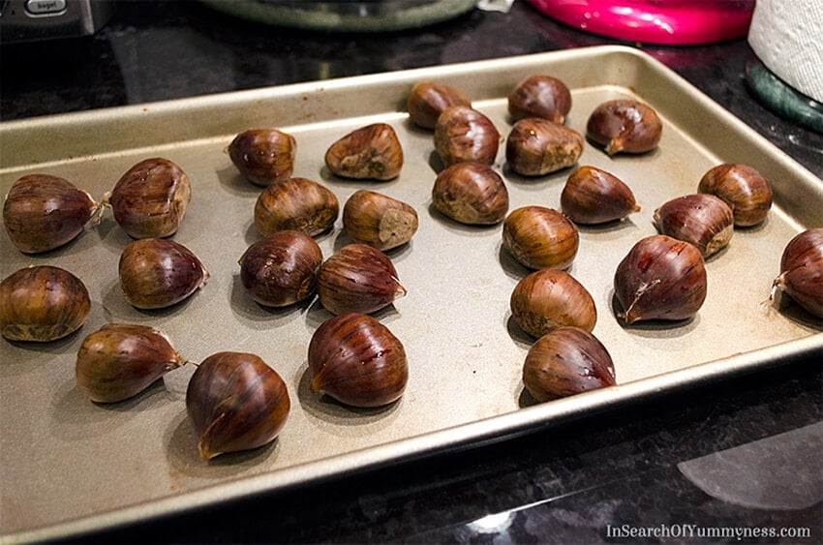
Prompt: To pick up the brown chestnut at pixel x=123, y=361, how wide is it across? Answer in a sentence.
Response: A gripper closing on the brown chestnut at pixel x=123, y=361 needs an opening of about 3.1 centimeters.

